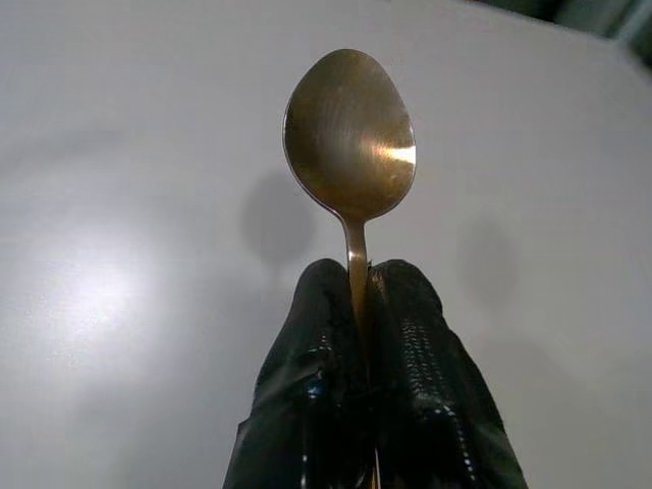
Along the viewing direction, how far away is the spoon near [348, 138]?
From the viewpoint of this photo, the spoon near [348, 138] is 4.9 inches away.
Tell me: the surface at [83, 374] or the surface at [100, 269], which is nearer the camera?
Between the surface at [83, 374] and the surface at [100, 269], the one that comes first in depth is the surface at [83, 374].
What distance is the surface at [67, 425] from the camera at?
In camera coordinates, the surface at [67, 425] has a depth of 6.1 inches.
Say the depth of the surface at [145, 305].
The range from the camera to the surface at [145, 305] is 7.5 inches.
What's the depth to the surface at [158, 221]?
From the lens, the surface at [158, 221] is about 8.5 inches away.
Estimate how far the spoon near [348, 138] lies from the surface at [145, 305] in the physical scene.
A string stretched from the surface at [145, 305] to the spoon near [348, 138] would measure 5.0 inches.
